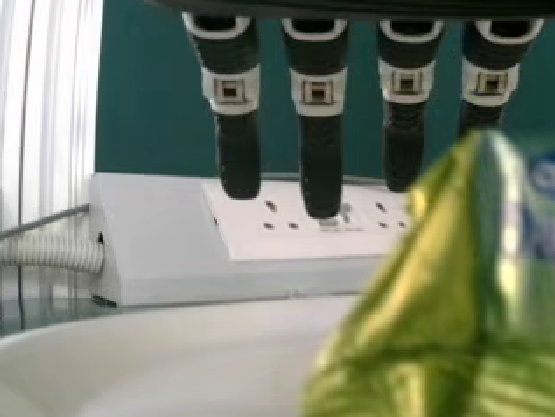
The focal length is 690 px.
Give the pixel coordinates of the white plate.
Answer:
(160, 405)

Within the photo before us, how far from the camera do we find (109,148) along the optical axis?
54.3 cm

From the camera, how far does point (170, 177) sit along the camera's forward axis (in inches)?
21.53

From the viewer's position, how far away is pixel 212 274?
0.48 meters

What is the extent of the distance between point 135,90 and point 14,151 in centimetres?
11.1

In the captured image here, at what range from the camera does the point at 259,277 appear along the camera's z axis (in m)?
0.49

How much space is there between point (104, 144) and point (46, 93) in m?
0.06

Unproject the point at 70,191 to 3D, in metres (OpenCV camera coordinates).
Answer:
(-0.162, -0.012, 0.527)

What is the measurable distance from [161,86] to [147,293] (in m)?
0.19

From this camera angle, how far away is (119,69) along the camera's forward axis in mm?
551

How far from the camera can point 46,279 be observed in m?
0.48

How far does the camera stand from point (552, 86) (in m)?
0.85

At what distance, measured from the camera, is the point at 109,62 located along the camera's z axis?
547 millimetres

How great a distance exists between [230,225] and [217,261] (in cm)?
3.8

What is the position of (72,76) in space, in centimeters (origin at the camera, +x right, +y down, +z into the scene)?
(-16.5, -10.3, 53.3)
